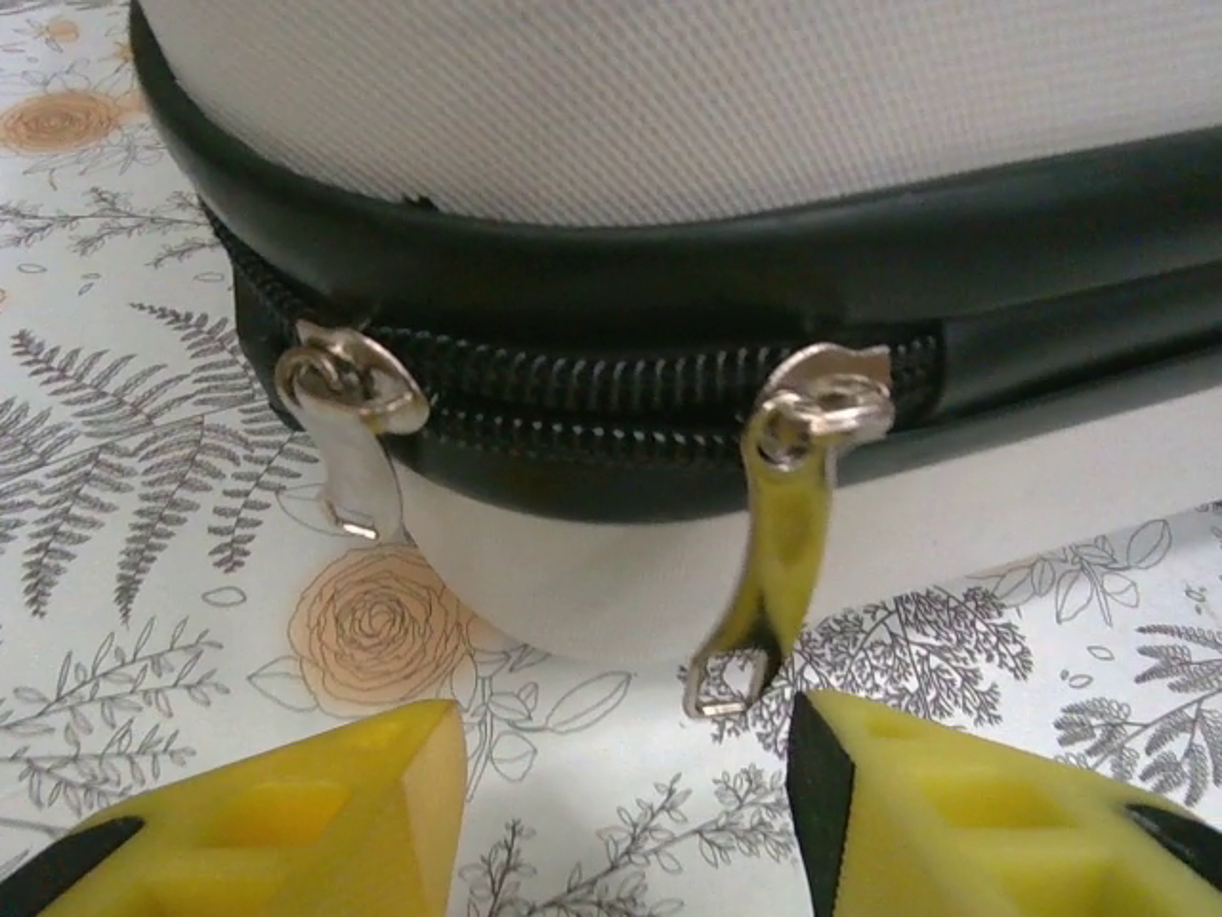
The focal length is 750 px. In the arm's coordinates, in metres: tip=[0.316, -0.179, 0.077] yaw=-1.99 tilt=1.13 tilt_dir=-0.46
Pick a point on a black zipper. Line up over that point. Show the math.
Black zipper: at (566, 405)
Where the gripper would land: (604, 839)
Error right in the picture ~ -0.009 m
Error up in the picture ~ 0.013 m
Picture right, in the arm's axes = (cos(yaw), sin(yaw)) = (cos(-1.99), sin(-1.99)) = (-0.407, -0.913)
Picture up, in the arm's axes = (-sin(yaw), cos(yaw)) = (0.913, -0.407)
Move = error right * picture right + error up * picture up = -0.009 * (-0.407, -0.913) + 0.013 * (0.913, -0.407) = (0.016, 0.003) m
New position = tip + move = (0.316, -0.179) + (0.016, 0.003) = (0.332, -0.176) m
Length of the move = sqrt(0.016**2 + 0.003**2) = 0.016 m
Lined up before moving (within 0.02 m)? 0.016 < 0.02, so yes
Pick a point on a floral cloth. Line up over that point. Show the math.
Floral cloth: at (193, 625)
Where the gripper would land: (604, 839)
Error right in the picture ~ -0.089 m
Error up in the picture ~ 0.041 m
Picture right, in the arm's axes = (cos(yaw), sin(yaw)) = (cos(-1.99), sin(-1.99)) = (-0.407, -0.913)
Picture up, in the arm's axes = (-sin(yaw), cos(yaw)) = (0.913, -0.407)
Move = error right * picture right + error up * picture up = -0.089 * (-0.407, -0.913) + 0.041 * (0.913, -0.407) = (0.074, 0.065) m
New position = tip + move = (0.316, -0.179) + (0.074, 0.065) = (0.390, -0.114) m
Length of the move = sqrt(0.074**2 + 0.065**2) = 0.098 m
Lined up before moving (within 0.02 m)? 0.098 >= 0.02, so no
